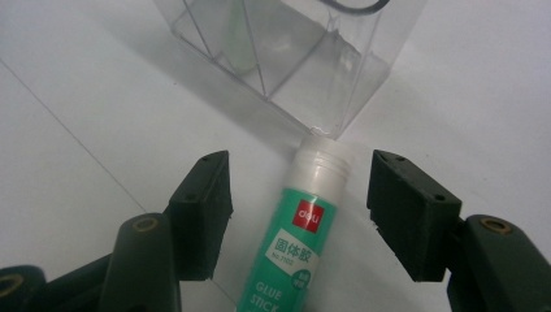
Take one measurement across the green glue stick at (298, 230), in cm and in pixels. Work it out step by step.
Real size ~ 2.2 cm
Edges: (271, 220), (323, 240)
Size in pixels = sqrt((323 - 271)**2 + (240 - 220)**2) = 56 px
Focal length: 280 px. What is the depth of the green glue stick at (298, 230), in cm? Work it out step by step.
Depth = focal length * real size / size in pixels = 280 * 2.2 / 56 = 11.0 cm
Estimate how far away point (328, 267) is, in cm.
12.8
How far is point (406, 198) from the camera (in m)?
0.078
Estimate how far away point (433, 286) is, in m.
0.122
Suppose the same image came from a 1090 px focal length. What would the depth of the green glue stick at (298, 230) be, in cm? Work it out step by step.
Depth = focal length * real size / size in pixels = 1090 * 2.2 / 56 = 42.8 cm
